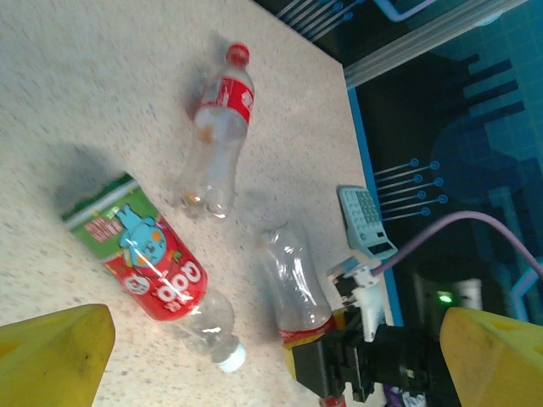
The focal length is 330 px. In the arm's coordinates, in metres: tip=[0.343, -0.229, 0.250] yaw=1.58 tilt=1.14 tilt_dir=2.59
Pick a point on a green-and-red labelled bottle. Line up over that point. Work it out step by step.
Green-and-red labelled bottle: at (154, 273)
Spot straight below the gripper: (33, 333)
Error right in the image ≈ 0.057 m
Error up in the image ≈ 0.045 m
Image right, in the arm's axes = (cos(yaw), sin(yaw)) = (cos(1.58), sin(1.58)) = (-0.009, 1.000)
Image up, in the arm's axes = (-sin(yaw), cos(yaw)) = (-1.000, -0.009)
Move = error right × image right + error up × image up = 0.057 × (-0.009, 1.000) + 0.045 × (-1.000, -0.009) = (-0.046, 0.057) m
New position = tip + move = (0.343, -0.229) + (-0.046, 0.057) = (0.297, -0.172) m
Distance to move = √((-0.046)² + 0.057²) = 0.073 m
Already lined up (within 0.02 m)? 0.073 ≥ 0.02, so no
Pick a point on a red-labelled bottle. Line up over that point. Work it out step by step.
Red-labelled bottle: at (219, 127)
Spot straight below the gripper: (33, 333)
Error right in the image ≈ 0.107 m
Error up in the image ≈ 0.210 m
Image right, in the arm's axes = (cos(yaw), sin(yaw)) = (cos(1.58), sin(1.58)) = (-0.009, 1.000)
Image up, in the arm's axes = (-sin(yaw), cos(yaw)) = (-1.000, -0.009)
Move = error right × image right + error up × image up = 0.107 × (-0.009, 1.000) + 0.210 × (-1.000, -0.009) = (-0.211, 0.105) m
New position = tip + move = (0.343, -0.229) + (-0.211, 0.105) = (0.132, -0.124) m
Distance to move = √((-0.211)² + 0.105²) = 0.236 m
Already lined up (within 0.02 m)? 0.236 ≥ 0.02, so no
